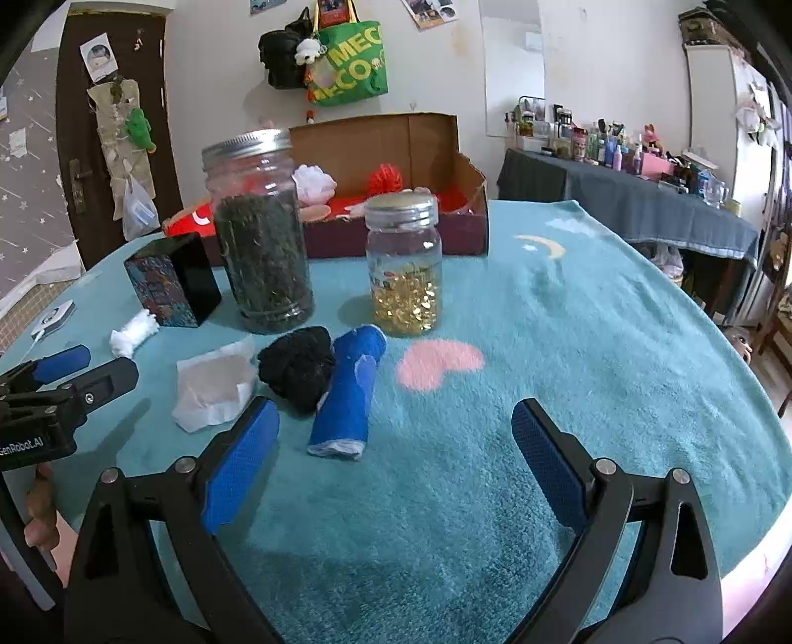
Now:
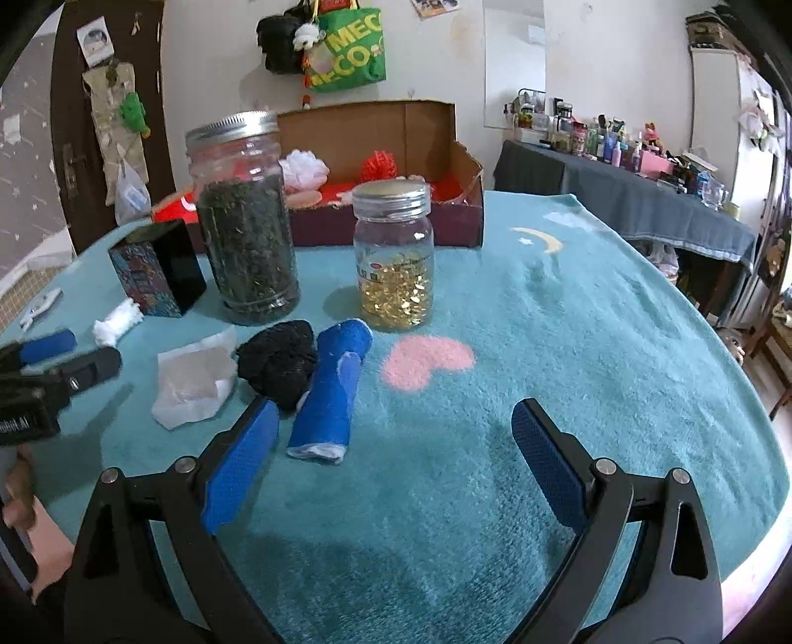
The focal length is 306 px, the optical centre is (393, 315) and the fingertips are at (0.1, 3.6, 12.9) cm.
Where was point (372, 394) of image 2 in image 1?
[387, 394]
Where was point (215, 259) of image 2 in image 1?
[232, 270]
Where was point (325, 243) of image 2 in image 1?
[335, 256]
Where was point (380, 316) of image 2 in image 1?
[393, 322]
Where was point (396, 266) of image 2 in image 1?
[407, 274]
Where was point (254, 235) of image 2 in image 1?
[270, 247]
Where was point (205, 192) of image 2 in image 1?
[222, 206]
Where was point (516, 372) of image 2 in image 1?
[523, 372]
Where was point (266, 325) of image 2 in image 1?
[284, 332]
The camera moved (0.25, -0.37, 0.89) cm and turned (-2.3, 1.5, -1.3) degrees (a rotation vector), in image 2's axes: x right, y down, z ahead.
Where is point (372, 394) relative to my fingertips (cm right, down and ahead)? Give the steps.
In image 1: (387, 394)
Lens distortion: small
With the camera's turn undone = (387, 394) rotated by (2.3, -1.5, 1.3) degrees = (377, 381)
Shift in y = 381 - 394 = -13 px
Pixels from centre = 381 - 315 = 66 px
Depth = (focal length · move down - pixels from centre · move ahead) / shift = (306 · (-0.37) - 66 · 0.89) / (-13) = (-113.22 - 58.74) / (-13) = -171.96 / (-13) = 13.2 cm
Right of the camera = (x - centre x) · depth / focal length = (372 - 393) · 13.2 / 306 = -0.9 cm
Down from the camera = (y - centre y) · depth / focal length = (394 - 315) · 13.2 / 306 = 3.4 cm
Offset = (right, down, depth) - fingertips = (-0.9, 3.4, 13.2) - (0.1, 3.6, 12.9) = (-1.0, -0.2, 0.3) cm
Between the fingers? yes
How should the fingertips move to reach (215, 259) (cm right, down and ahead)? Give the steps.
In image 1: (232, 270)
Lens distortion: too large to triangulate
Depth by eye ≈ 15.9 cm
Right of the camera ≈ -10.7 cm
Down from the camera ≈ -3.4 cm
Offset = (right, down, depth) - fingertips = (-10.7, -3.4, 15.9) - (0.1, 3.6, 12.9) = (-10.8, -7.0, 3.0) cm
Between the fingers? no
